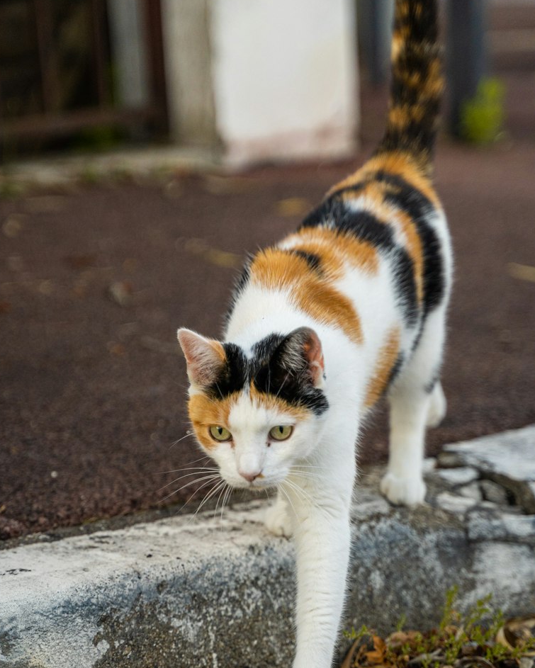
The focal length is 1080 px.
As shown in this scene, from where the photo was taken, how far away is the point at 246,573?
2.49 meters

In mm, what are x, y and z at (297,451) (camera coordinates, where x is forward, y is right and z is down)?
(2309, 63, 251)

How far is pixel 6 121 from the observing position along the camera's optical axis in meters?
6.49

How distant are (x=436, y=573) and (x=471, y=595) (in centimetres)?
14

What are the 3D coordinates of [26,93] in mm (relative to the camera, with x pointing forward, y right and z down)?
(6846, -1514, -1508)

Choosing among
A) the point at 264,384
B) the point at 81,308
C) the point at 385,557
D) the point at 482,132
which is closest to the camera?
the point at 264,384

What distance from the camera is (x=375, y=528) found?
8.82ft

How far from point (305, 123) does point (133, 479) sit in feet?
13.8

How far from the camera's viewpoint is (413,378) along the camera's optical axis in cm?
294

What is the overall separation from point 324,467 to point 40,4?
174 inches

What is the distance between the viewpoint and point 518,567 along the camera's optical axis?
287cm

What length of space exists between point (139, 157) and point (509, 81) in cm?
478

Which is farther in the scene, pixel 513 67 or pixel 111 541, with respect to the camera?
pixel 513 67

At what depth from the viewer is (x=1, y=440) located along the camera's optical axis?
3129mm

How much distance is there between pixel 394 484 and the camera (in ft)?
9.27

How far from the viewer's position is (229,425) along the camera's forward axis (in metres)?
2.29

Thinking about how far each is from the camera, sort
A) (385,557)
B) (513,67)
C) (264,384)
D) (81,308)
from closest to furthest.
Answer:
(264,384), (385,557), (81,308), (513,67)

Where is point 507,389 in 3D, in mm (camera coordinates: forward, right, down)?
(3594, 790, 183)

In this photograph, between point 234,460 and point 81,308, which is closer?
point 234,460

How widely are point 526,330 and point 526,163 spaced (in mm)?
2922

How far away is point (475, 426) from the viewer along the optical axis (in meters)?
3.34

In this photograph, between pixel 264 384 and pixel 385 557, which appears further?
pixel 385 557

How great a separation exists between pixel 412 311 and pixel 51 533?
1.08 m
